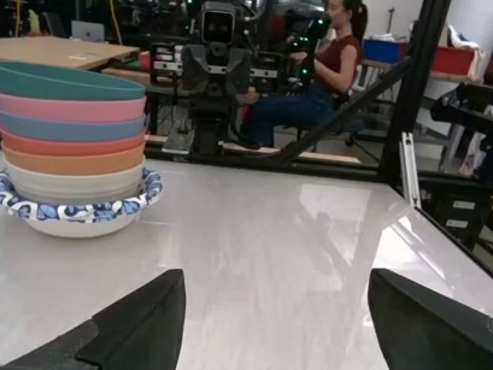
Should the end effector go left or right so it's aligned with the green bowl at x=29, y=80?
left
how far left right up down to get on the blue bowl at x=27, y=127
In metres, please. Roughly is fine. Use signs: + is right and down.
[-0.23, -0.01]
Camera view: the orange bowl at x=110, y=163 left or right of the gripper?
left
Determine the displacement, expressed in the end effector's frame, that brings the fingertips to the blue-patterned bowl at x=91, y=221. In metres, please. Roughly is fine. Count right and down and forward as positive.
[-0.18, 0.09, 0.30]
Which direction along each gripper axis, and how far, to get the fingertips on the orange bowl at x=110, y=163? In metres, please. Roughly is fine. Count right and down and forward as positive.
[-0.15, 0.03, 0.32]
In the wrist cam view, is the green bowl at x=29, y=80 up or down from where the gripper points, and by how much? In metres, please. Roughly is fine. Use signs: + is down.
-0.06
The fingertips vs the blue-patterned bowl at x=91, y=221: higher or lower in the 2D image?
lower
